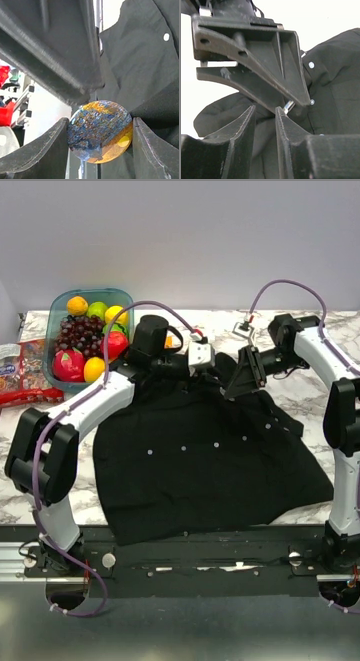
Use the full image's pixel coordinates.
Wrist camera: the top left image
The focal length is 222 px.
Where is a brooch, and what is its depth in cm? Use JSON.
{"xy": [100, 131], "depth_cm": 13.8}
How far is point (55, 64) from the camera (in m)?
0.10
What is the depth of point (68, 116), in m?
0.62
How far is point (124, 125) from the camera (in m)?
0.14
